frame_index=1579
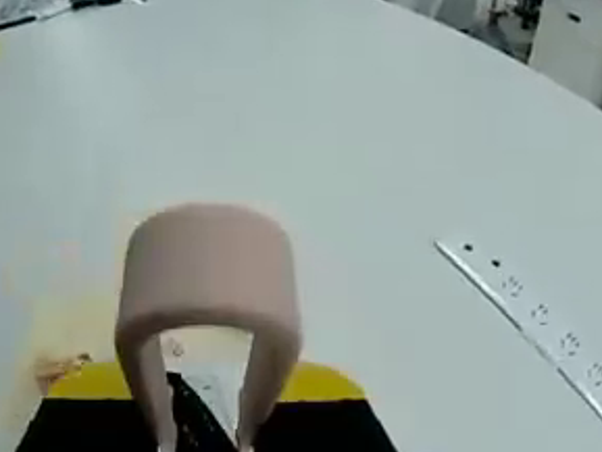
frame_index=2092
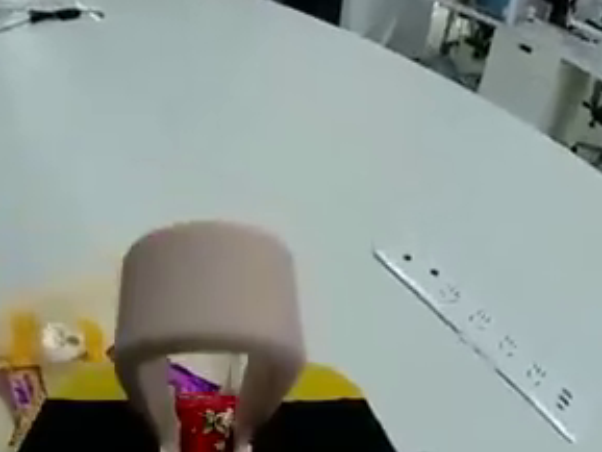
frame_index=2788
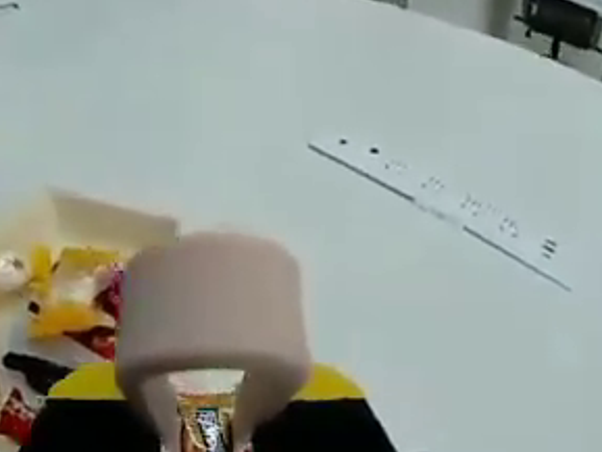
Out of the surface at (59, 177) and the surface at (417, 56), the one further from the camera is the surface at (417, 56).
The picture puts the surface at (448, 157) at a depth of 451 millimeters.
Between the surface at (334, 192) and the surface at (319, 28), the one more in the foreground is the surface at (334, 192).
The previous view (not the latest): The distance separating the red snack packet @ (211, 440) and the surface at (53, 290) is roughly 305 millimeters.
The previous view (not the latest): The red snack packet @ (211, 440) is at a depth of 106 millimeters.
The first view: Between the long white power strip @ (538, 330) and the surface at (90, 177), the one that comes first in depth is the long white power strip @ (538, 330).
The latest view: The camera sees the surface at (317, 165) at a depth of 426 millimeters.
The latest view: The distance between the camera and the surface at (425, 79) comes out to 597 millimeters.
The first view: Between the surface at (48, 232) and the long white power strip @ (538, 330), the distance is 483 millimeters.
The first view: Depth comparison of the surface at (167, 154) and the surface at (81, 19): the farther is the surface at (81, 19).
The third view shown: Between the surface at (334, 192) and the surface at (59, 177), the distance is 262 millimeters.
